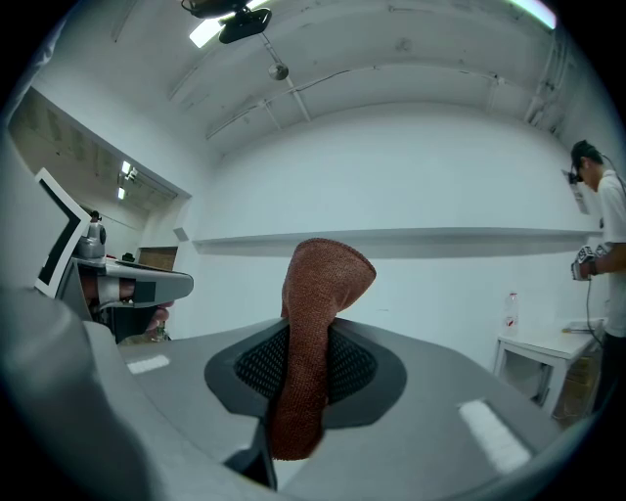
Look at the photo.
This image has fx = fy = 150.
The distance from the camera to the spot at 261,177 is 140cm.
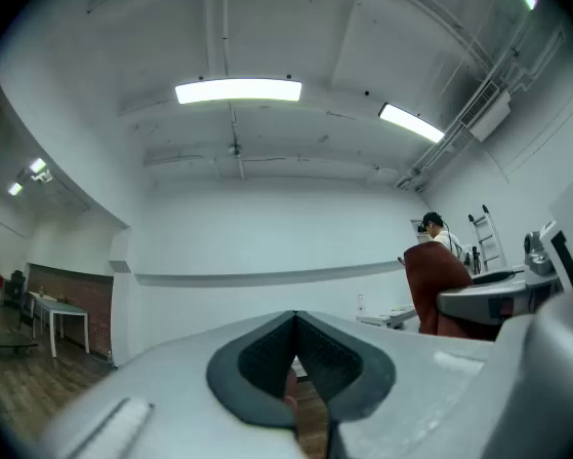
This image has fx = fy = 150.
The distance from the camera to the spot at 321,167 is 242cm.
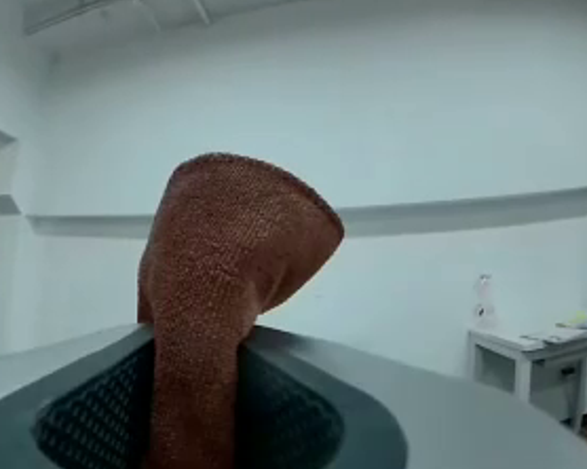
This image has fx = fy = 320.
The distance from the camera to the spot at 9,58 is 163cm.
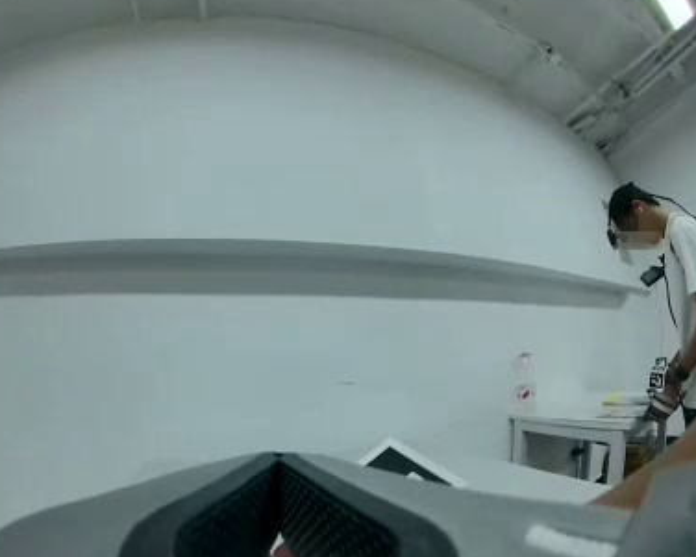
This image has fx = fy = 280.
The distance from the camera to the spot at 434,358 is 114cm.
